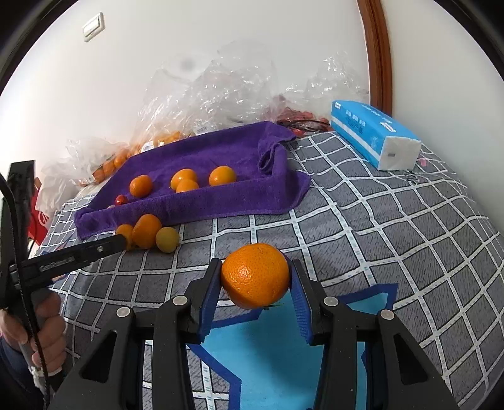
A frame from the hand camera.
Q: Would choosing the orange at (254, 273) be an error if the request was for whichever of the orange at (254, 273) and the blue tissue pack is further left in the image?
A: No.
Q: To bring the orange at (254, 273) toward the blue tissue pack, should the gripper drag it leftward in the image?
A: No.
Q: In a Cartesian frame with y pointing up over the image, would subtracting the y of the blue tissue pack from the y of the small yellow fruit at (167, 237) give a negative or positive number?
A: Negative.
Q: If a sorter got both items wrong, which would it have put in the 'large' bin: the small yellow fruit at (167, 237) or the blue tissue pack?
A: The small yellow fruit.
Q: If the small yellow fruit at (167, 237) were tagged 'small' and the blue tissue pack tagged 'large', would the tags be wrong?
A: No.
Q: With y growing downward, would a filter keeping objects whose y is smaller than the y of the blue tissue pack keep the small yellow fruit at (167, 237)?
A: No.
